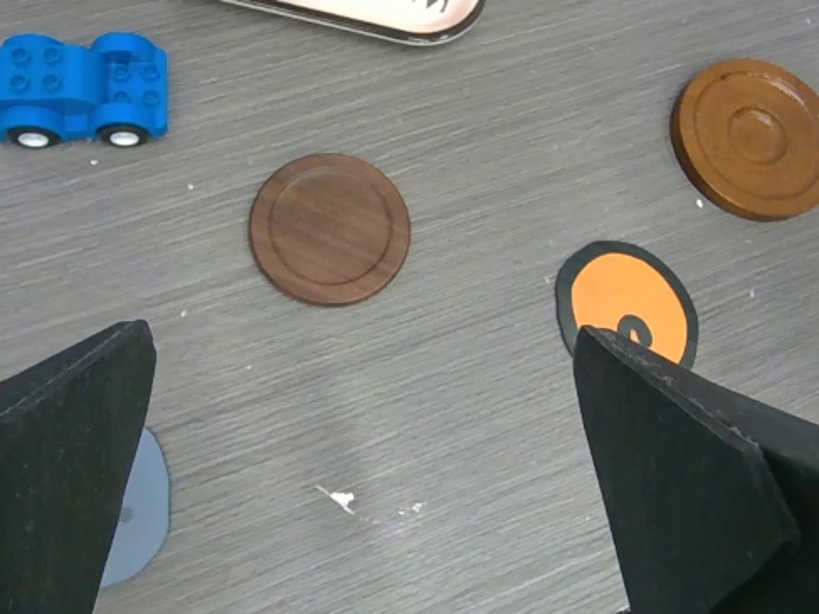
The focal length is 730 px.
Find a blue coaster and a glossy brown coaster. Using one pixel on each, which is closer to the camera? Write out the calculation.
Blue coaster: at (140, 535), depth ≈ 35.1 cm
Glossy brown coaster: at (328, 211), depth ≈ 41.0 cm
Comparison: 35.1 < 41.0
Closer to the camera: blue coaster
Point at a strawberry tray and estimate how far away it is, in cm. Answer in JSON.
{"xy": [387, 2], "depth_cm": 45.7}
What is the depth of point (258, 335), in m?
0.389
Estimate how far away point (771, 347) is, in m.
0.423
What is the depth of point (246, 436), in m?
0.373
